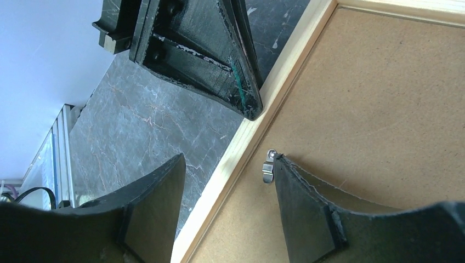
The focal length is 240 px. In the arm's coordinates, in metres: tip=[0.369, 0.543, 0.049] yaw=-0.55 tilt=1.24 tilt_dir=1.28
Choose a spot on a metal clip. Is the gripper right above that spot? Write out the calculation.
Metal clip: pixel (267, 169)
Going straight down, the gripper lands at: (246, 162)
Offset right in the image: about 0.014 m
Offset up in the image: about -0.006 m
Image right, in the arm's axes = (cos(yaw), sin(yaw)) = (cos(-0.55), sin(-0.55)) = (0.853, -0.523)
Image up, in the arm's axes = (-sin(yaw), cos(yaw)) = (0.523, 0.853)
Move = offset right * image right + offset up * image up = 0.014 * (0.853, -0.523) + (-0.006) * (0.523, 0.853) = (0.009, -0.012) m
Goal = tip + move = (0.369, 0.543) + (0.009, -0.012) = (0.378, 0.531) m
Length of the move = sqrt(0.009^2 + (-0.012)^2) = 0.015 m
Lined up (within 0.02 m)? 0.015 < 0.02, so yes
